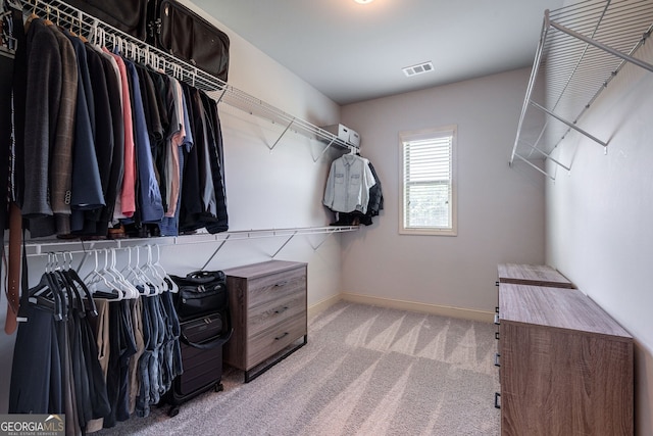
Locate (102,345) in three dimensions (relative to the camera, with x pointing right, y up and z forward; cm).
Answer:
(-102, -58, 136)

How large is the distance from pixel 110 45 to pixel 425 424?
2.70 metres

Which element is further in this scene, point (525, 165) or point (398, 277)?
point (398, 277)

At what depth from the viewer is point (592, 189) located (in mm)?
1585

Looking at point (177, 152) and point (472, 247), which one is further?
point (472, 247)

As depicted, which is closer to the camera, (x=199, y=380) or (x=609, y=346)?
(x=609, y=346)

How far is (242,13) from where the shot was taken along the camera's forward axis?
88.4 inches

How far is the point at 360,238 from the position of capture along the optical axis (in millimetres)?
3986

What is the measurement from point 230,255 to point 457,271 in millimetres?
2481

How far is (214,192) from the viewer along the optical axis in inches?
69.4

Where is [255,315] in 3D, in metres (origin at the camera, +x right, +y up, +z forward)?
(-0.50, -0.69, 2.11)

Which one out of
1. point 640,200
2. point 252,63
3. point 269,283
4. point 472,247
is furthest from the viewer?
point 472,247

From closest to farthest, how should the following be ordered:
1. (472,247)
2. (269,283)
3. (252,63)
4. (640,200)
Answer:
1. (640,200)
2. (269,283)
3. (252,63)
4. (472,247)

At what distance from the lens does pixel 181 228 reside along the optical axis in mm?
1737

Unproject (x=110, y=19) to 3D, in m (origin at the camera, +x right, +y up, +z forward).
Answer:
(-1.05, 0.96, 1.45)

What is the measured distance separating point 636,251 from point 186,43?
242cm

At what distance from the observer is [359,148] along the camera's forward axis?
13.0ft

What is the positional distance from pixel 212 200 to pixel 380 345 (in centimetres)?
192

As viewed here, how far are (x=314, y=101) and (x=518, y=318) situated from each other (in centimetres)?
307

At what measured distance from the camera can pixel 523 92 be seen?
3.06 m

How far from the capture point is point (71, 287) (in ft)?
4.14

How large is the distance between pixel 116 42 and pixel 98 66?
1.17ft

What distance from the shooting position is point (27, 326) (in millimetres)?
1227
